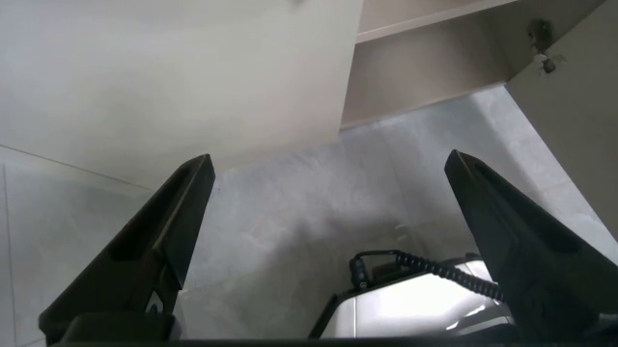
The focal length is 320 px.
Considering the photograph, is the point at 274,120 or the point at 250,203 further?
the point at 250,203

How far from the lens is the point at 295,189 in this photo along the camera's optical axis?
28.83 inches

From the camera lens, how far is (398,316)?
1.514 ft

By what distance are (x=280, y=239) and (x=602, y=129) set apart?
0.620 m

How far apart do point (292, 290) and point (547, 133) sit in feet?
2.008

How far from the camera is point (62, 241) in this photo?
0.417 m

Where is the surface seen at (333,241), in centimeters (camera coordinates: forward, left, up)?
(71.4, -5.8, -14.7)

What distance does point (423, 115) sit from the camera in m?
0.750

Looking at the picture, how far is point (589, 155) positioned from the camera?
54.9cm

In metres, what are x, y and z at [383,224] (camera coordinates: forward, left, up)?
(0.719, -0.174, -0.109)

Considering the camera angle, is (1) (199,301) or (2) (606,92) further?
(1) (199,301)

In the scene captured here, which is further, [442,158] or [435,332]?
[442,158]

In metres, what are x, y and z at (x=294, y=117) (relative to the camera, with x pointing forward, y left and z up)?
(0.491, 0.022, 0.093)

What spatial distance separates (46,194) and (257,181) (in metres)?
0.396

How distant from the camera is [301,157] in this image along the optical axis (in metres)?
0.743

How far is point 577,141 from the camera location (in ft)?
1.822

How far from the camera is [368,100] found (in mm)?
632

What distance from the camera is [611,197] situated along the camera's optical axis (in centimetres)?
55.0

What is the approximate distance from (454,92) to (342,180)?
0.298 m

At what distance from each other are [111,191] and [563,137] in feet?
2.716

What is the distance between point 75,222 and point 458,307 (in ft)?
1.869
